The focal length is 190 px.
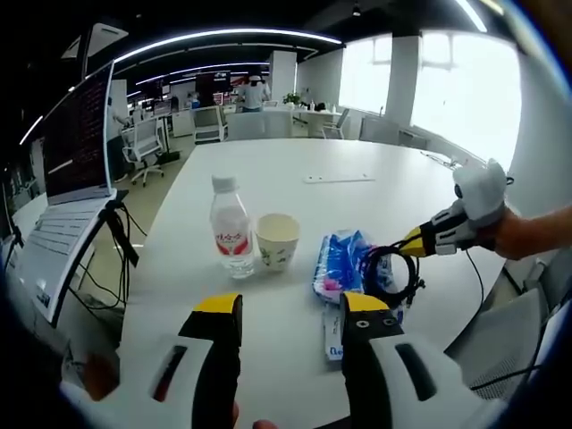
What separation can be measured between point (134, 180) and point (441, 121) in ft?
15.646

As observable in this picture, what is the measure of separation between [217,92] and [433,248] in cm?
357.1

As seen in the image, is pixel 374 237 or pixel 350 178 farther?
pixel 350 178

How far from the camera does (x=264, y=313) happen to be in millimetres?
247

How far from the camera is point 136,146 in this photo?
5.754ft

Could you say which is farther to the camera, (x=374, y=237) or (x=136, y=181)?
(x=136, y=181)

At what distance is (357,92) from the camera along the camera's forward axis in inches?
134.95

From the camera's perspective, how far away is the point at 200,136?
232.9cm

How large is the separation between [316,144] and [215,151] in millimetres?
559

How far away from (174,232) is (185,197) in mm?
162

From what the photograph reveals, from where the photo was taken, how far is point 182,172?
25.31 inches

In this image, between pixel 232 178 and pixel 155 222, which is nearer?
pixel 232 178

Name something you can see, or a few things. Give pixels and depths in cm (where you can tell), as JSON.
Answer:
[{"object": "thin pale strip", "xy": [339, 179], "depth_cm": 63.9}, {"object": "white table", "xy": [267, 170], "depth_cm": 66.6}, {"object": "blue soft pack", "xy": [339, 261], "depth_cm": 30.2}, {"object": "open laptop", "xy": [72, 179]}, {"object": "flat white-and-blue packet", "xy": [332, 340], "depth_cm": 20.6}, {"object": "clear water bottle", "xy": [231, 228]}]

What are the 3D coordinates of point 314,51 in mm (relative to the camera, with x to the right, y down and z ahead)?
(721, -5252, 4408)

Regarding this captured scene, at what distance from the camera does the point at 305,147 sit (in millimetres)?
965

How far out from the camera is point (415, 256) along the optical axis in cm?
24.3

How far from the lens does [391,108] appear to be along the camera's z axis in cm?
259.8

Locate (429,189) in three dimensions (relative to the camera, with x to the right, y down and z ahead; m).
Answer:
(0.603, -0.103, 0.663)
